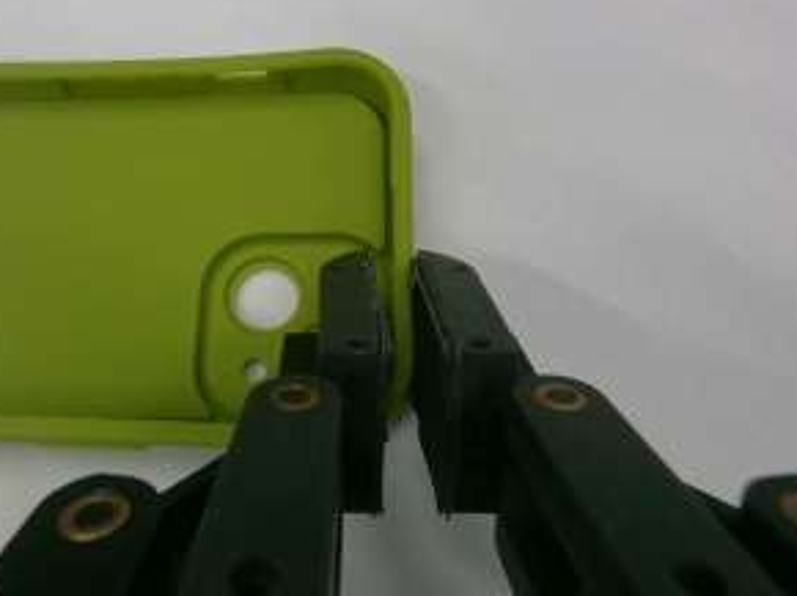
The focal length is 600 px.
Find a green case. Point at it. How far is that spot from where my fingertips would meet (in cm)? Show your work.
Where the fingertips would meet: pixel (389, 300), depth ≈ 11.2 cm
Green case: pixel (26, 215), depth ≈ 10.4 cm
Forward = object depth - fingertip depth = 10.4 - 11.2 = -0.8 cm
Right of the fingertips ≈ -6.4 cm
Down from the fingertips ≈ -1.5 cm
Total distance = √(forward² + right² + down²) = √((-0.8)² + (-6.4)² + (-1.5)²) = 6.6 cm
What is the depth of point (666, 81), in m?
0.13
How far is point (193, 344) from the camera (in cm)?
9.7
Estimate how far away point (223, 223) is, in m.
0.10
